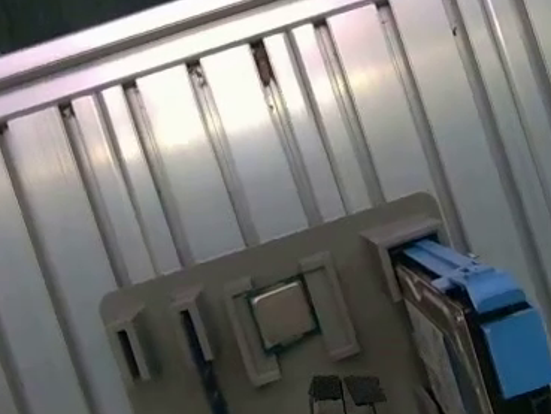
Q: Checking: how far is pixel (406, 295) from my camera right now, in centimetres? Answer in JSON.
A: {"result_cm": 30.2}
Q: I'd like the distance from the camera to pixel (279, 51). [centimetres] Answer in JSON.
A: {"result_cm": 35.1}
Q: How far does the camera sit from pixel (517, 262), in centimetres? Answer in JSON.
A: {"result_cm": 35.6}
